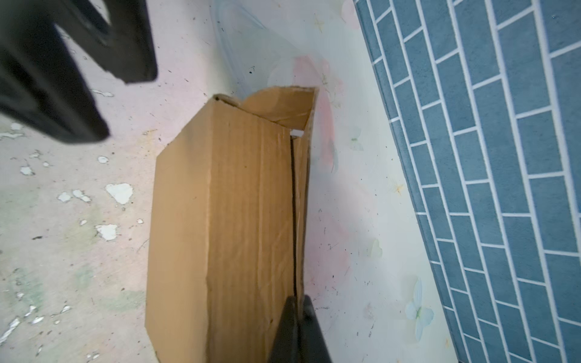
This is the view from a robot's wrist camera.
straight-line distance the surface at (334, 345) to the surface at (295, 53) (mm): 433
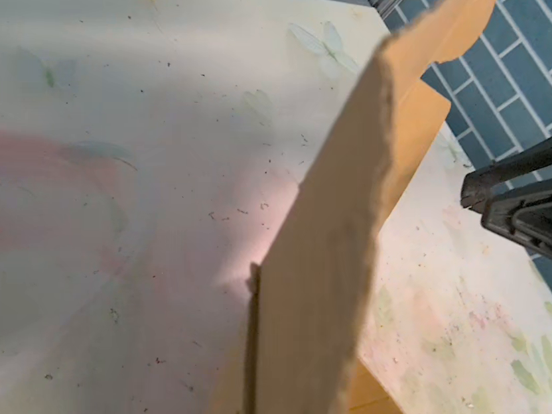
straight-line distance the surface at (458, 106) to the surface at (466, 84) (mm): 35
